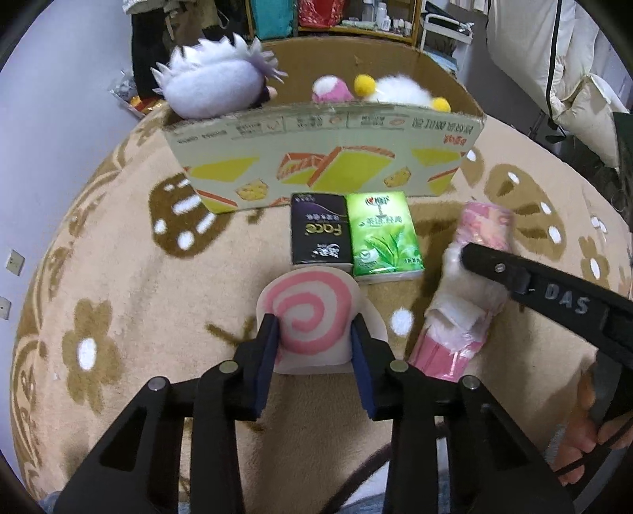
- how far away is the black tissue pack at x=321, y=229 from the camera in this shot
I need it in inches. Tell me briefly.
- Looks like 7.2 inches.
- What distance separates the beige patterned carpet at x=119, y=277 from the camera (inches)? Tell me briefly.
- Roughly 7.5 inches.
- Estimate the distance from the camera to the open cardboard box at x=325, y=154. I need it in inches. Tell me briefly.
- Somewhere near 6.6 inches.
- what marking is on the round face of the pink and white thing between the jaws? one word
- swirl
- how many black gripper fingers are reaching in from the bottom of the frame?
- There are two gripper fingers.
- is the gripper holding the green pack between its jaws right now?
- no, it isn't
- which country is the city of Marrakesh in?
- Morocco
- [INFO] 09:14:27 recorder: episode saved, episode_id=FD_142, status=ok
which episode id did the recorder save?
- FD_142
- Which is the more faraway one, the green tissue pack at x=382, y=237 or the spot at x=471, y=277? Answer in a sentence.
- My answer is the green tissue pack.
